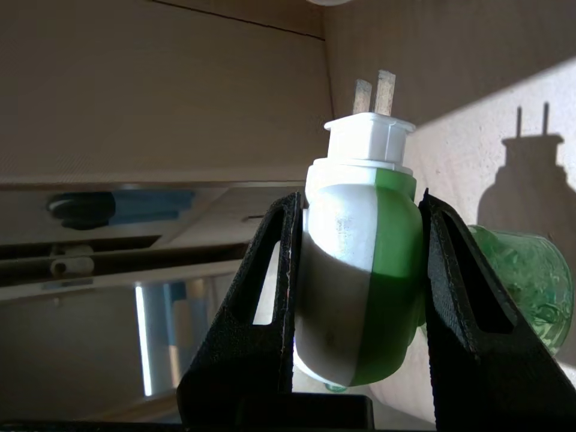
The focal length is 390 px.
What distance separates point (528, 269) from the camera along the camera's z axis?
0.346 ft

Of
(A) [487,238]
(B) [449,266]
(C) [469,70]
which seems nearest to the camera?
(B) [449,266]

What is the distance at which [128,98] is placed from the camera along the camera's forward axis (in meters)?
0.250

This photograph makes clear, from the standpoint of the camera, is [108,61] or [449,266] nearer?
[449,266]

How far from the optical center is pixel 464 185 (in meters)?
0.218

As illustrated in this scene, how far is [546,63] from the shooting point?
0.578 ft

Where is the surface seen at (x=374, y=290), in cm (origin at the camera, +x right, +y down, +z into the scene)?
(2.1, 1.8, 9.4)

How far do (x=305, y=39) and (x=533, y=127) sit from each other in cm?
20.6

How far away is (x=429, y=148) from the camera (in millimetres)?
240

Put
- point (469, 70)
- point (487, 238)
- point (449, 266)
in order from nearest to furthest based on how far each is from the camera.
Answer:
1. point (449, 266)
2. point (487, 238)
3. point (469, 70)

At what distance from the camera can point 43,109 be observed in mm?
226

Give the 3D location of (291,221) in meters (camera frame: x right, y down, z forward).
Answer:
(0.001, 0.001, 0.102)

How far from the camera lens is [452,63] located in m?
0.223

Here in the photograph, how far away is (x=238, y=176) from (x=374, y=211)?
0.631ft

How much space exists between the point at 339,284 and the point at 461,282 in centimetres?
2.9

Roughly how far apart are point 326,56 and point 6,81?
22.3cm

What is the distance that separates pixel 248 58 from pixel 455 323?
0.269m

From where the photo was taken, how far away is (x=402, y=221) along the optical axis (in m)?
0.097

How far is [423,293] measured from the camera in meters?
0.101

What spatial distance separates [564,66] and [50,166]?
265mm

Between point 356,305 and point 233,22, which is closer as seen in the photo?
point 356,305

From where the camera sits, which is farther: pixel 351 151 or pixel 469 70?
pixel 469 70

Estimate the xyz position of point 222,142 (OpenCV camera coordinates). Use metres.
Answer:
(-0.044, -0.051, 0.275)
